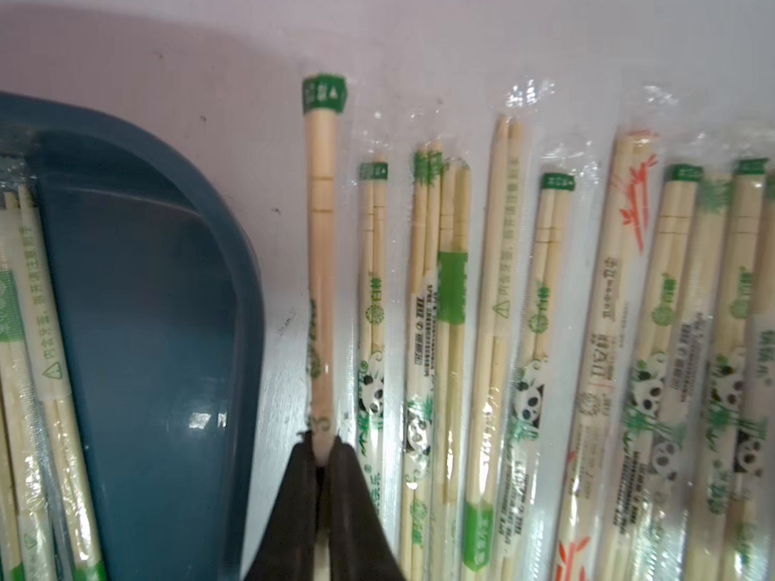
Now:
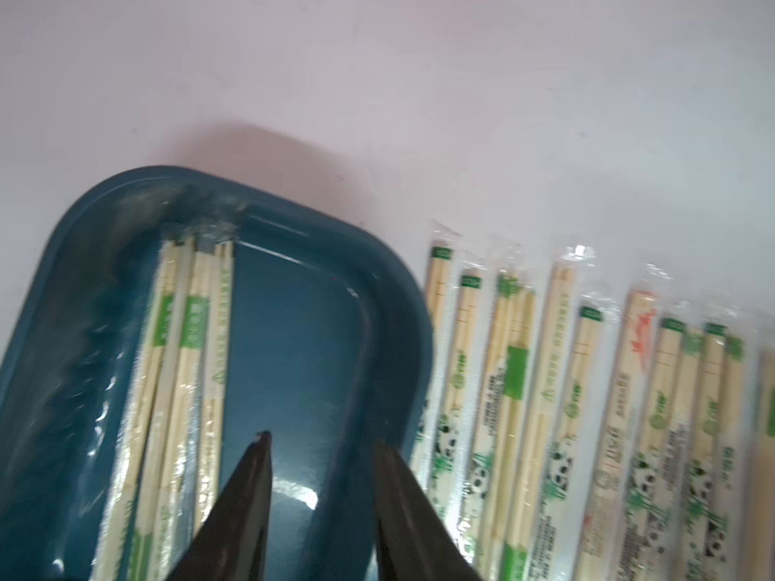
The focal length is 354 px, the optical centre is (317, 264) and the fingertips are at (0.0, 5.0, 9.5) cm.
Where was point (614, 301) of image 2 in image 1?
[590, 156]
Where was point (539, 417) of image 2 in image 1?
[492, 341]
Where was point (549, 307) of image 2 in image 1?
[494, 185]
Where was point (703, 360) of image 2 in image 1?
[731, 215]
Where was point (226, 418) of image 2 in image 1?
[81, 418]
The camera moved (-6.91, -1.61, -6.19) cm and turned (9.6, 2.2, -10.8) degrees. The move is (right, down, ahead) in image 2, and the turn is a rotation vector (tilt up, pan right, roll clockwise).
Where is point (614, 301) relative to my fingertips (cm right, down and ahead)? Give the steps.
Match in image 1: (590, 156)
Lens distortion: small
With the camera's turn undone = (590, 156) rotated by (-9.6, -2.2, 10.8) degrees = (572, 268)
Shift in x = 572 − 614 = -42 px
Pixels from centre = 572 − 317 = 255 px
Depth = (focal length × move right − pixels from centre × move ahead) ÷ shift = (354 × (-6.91) − 255 × (-6.19)) ÷ (-42) = (-2446.14 − (-1578.45)) ÷ (-42) = -867.69 ÷ (-42) = 20.7 cm
Right of the camera ≈ 17.4 cm
Down from the camera ≈ 2.0 cm
From the fingertips = (right, down, depth) − fingertips = (17.4, 2.0, 20.7) − (0.0, 5.0, 9.5) = (17.4, -3.0, 11.2) cm
Would closing now pinch that exact spot? no
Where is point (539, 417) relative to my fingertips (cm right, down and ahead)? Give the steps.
Match in image 1: (492, 341)
Lens distortion: small
With the camera's turn undone = (492, 341) rotated by (-9.6, -2.2, 10.8) degrees = (462, 436)
Shift in x = 462 − 539 = -77 px
Pixels from centre = 462 − 317 = 145 px
Depth = (focal length × move right − pixels from centre × move ahead) ÷ shift = (354 × (-6.91) − 145 × (-6.19)) ÷ (-77) = (-2446.14 − (-897.55)) ÷ (-77) = -1548.59 ÷ (-77) = 20.1 cm
Right of the camera ≈ 12.6 cm
Down from the camera ≈ 8.2 cm
From the fingertips = (right, down, depth) − fingertips = (12.6, 8.2, 20.1) − (0.0, 5.0, 9.5) = (12.6, 3.2, 10.6) cm
Would closing now pinch that exact spot? no
